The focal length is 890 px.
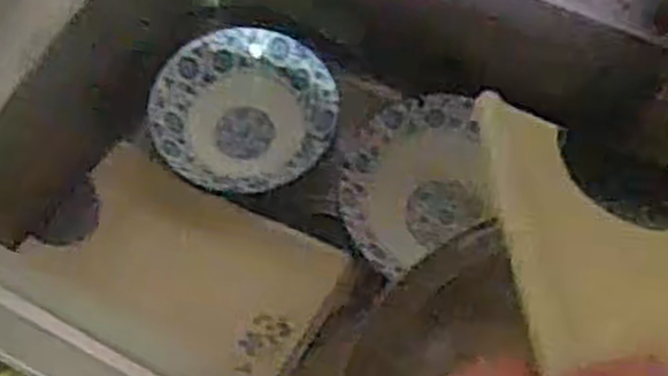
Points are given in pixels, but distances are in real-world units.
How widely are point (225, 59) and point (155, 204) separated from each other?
184 mm

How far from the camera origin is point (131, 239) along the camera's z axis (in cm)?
86.3

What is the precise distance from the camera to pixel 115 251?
850 millimetres

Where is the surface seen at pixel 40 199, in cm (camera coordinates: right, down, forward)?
(-27.5, 1.1, 81.0)

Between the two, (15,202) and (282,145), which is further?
(282,145)

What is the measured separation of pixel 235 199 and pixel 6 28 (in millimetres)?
287

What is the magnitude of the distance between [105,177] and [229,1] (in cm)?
24.4

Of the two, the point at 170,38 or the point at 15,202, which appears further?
the point at 170,38

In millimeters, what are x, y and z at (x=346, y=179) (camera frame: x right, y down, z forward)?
(11, -9, 903)

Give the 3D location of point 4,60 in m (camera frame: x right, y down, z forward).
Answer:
(-0.286, -0.110, 0.741)

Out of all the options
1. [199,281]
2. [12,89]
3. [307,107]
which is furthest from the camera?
[307,107]

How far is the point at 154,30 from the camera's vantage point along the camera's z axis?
912 mm

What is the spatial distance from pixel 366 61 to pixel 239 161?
0.549 feet

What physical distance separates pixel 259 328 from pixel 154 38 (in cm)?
32.2

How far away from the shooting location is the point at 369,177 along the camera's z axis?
89.8cm

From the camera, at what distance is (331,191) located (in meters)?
0.91

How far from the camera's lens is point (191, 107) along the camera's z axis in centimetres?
93.7

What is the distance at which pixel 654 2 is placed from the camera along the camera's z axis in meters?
0.82

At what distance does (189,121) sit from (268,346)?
260 mm

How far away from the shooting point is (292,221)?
0.92 meters

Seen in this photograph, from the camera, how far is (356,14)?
914 mm

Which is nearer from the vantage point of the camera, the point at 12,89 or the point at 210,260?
the point at 12,89

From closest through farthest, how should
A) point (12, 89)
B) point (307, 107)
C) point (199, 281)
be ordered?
point (12, 89), point (199, 281), point (307, 107)
